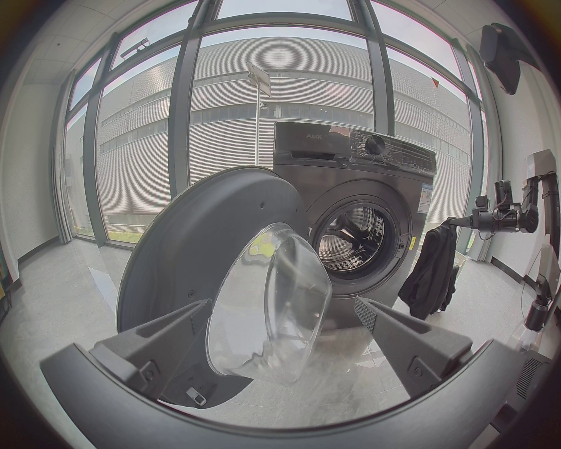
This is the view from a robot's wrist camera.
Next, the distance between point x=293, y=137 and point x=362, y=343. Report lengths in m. 0.892
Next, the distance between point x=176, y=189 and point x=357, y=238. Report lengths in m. 1.238
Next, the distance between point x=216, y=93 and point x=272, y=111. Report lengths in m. 0.469
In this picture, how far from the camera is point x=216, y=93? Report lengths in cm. 86.9
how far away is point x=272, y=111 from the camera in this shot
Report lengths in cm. 89.7
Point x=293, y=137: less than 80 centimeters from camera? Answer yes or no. Yes.
